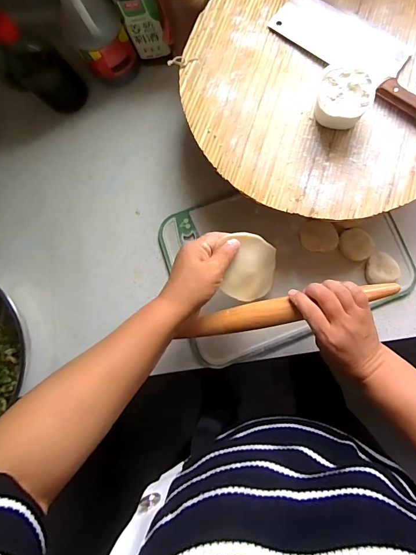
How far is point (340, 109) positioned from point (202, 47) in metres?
0.231

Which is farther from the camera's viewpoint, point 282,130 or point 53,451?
point 282,130

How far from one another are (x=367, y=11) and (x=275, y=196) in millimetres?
339

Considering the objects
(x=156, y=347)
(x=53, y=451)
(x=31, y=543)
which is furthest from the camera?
(x=156, y=347)

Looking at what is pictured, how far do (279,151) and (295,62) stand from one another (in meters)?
0.147

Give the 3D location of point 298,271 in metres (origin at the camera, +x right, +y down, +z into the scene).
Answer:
(0.154, -0.014, 0.552)

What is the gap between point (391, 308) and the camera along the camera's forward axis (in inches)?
21.46

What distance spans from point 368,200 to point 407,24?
0.978 feet

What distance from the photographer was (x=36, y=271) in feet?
2.030

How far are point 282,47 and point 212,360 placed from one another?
0.496 m

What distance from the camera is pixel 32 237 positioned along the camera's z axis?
0.630 metres

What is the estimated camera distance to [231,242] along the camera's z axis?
0.444m

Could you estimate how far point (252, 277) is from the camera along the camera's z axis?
480 millimetres

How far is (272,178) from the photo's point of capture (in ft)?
1.420

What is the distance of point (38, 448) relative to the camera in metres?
0.341

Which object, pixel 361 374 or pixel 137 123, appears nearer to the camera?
pixel 361 374

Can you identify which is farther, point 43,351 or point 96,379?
point 43,351

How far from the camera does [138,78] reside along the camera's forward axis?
0.596m

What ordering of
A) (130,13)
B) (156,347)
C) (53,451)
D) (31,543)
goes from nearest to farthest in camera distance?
(31,543), (53,451), (156,347), (130,13)

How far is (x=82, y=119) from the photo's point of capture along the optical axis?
2.009ft

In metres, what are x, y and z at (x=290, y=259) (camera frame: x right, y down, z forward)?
(0.141, -0.035, 0.550)

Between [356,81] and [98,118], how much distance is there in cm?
46.3

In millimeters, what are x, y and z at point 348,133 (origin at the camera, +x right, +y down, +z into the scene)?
(202, -205, 424)
